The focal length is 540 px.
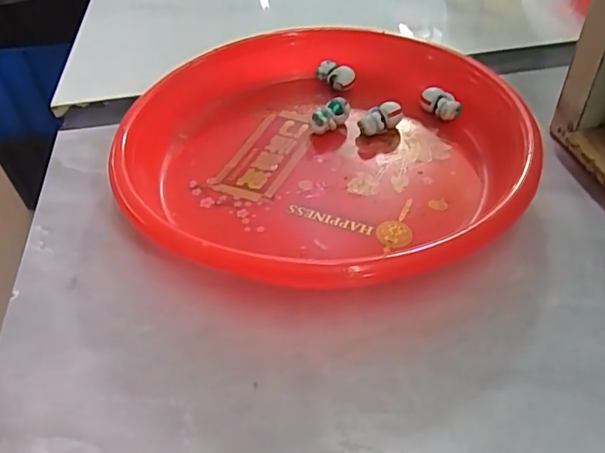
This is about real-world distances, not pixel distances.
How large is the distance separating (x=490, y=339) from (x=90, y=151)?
225 millimetres

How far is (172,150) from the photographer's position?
291 mm

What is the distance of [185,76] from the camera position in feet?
0.985

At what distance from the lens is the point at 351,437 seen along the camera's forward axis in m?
0.177

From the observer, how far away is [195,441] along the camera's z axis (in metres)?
0.179

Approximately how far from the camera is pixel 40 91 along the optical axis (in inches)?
46.42

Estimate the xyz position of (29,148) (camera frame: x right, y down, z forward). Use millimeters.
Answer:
(-596, -170, 1169)

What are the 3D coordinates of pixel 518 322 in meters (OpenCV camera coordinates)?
(0.082, 0.037, 0.204)

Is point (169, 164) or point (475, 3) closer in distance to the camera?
point (169, 164)

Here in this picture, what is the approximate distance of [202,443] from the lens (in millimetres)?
178

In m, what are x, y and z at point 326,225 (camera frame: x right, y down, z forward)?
(0.011, 0.000, 0.241)

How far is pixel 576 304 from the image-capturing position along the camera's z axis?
0.210 m

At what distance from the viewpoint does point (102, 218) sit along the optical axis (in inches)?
10.24

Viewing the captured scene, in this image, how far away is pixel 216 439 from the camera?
0.179m

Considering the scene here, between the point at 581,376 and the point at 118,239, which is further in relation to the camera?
the point at 118,239

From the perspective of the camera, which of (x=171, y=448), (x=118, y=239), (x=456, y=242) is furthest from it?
(x=118, y=239)

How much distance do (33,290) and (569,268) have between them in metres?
0.227

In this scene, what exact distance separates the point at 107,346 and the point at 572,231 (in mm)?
203

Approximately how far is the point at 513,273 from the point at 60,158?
0.236 meters

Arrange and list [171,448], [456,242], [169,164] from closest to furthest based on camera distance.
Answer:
[171,448]
[456,242]
[169,164]

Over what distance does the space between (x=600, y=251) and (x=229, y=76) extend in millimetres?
217

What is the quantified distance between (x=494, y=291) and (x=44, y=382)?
0.576 feet

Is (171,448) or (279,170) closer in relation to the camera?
(171,448)
